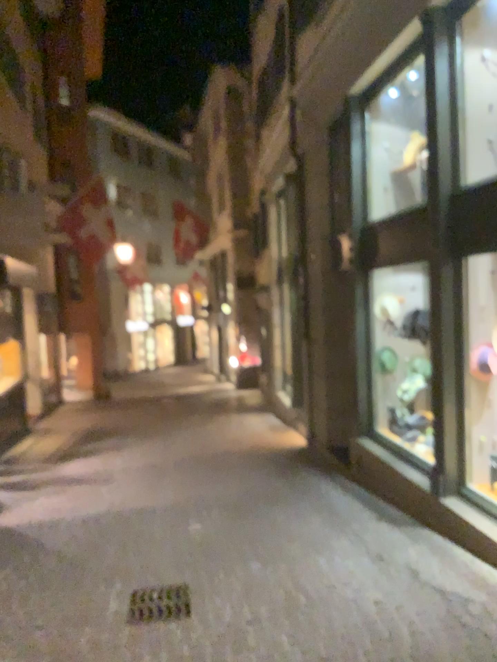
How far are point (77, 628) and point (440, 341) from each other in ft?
10.6

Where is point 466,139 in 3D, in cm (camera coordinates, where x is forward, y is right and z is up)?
(441, 171, 144)

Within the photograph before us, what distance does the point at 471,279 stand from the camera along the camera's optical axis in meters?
4.33

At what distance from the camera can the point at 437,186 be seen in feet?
14.4

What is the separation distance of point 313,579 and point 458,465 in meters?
1.60

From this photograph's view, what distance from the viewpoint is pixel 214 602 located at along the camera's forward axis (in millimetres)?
3453

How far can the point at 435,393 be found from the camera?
4594 millimetres

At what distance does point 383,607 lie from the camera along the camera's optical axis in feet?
10.6

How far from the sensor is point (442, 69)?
173 inches

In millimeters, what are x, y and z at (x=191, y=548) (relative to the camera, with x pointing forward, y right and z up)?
(4355, -432, -1739)

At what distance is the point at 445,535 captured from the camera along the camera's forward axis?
4305 millimetres

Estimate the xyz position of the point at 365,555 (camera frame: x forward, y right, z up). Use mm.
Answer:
(4008, 837, -1656)

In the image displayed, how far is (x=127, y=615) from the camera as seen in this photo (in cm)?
336

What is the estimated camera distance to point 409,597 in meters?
3.35
